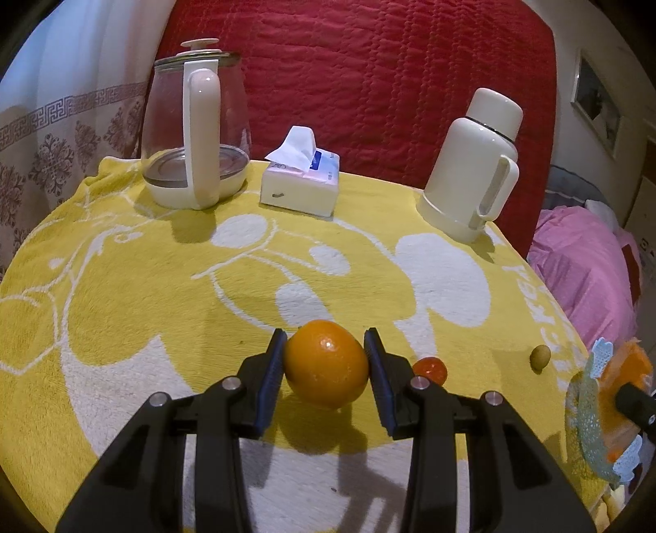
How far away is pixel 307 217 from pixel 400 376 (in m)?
0.243

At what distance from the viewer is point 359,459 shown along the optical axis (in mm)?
119

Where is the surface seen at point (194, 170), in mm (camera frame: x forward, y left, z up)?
(198, 122, 93)

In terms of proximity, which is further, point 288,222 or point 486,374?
point 288,222

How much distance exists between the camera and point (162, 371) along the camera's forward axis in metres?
0.130

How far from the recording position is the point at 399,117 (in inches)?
27.78

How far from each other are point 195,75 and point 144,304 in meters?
0.204

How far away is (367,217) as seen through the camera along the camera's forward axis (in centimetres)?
33.3

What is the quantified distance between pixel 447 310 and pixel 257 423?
219 millimetres

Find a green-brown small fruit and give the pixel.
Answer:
(540, 357)

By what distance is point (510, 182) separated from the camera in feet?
0.844

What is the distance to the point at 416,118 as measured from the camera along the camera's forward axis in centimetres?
70.9

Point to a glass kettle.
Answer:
(195, 135)

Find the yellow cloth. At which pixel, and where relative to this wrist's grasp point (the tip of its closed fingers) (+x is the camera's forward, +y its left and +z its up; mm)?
(123, 267), offset (41, 180, 38)

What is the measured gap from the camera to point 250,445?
0.114 metres

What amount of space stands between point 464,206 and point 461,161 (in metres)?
0.068

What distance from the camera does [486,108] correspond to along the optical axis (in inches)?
9.83

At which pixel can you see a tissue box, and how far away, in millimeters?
[301,185], 283 millimeters

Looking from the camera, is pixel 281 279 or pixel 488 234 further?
pixel 488 234

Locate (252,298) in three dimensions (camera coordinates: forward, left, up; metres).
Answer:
(0.191, 0.057, -0.021)

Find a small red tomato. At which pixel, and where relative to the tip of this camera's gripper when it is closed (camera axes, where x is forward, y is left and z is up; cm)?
(429, 367), offset (2.2, -7.1, -3.1)

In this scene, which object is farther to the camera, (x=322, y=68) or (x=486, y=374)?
(x=322, y=68)

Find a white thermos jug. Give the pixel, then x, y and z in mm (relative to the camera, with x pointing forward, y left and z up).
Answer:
[476, 164], at (288, -213, 150)
